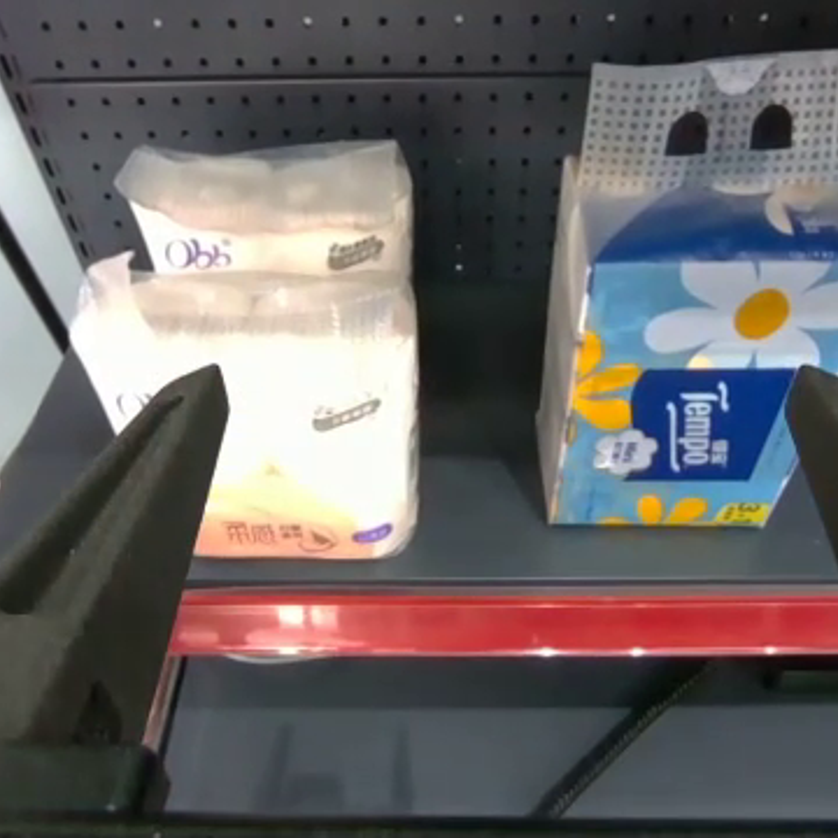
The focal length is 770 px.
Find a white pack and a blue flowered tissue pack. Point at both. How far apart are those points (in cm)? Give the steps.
White pack: at (303, 336), depth ≈ 36.9 cm
Blue flowered tissue pack: at (722, 264), depth ≈ 33.7 cm
Gap across the image ≈ 19.1 cm
Depth gap = 36.9 - 33.7 = 3.2 cm
Total distance = √(gap across the image² + depth gap²) = √(19.1² + 3.2²) = 19.4 cm
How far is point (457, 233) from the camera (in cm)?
60.6
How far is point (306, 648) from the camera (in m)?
0.460
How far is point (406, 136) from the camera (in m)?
0.549
